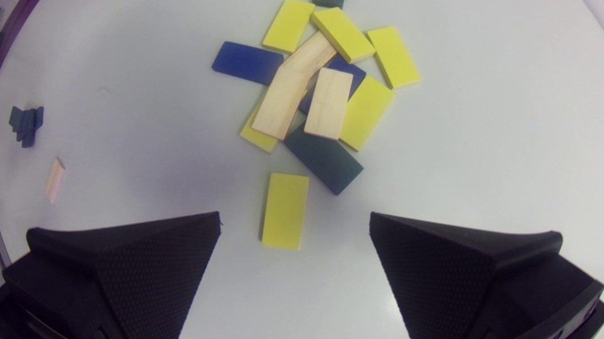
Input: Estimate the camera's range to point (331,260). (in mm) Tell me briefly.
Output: Close to 142 mm.
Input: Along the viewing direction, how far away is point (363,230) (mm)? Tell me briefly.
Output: Approximately 142 mm.
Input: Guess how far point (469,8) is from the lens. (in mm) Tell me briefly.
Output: About 146 mm.
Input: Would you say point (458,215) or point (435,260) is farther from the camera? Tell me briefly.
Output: Point (458,215), by depth.
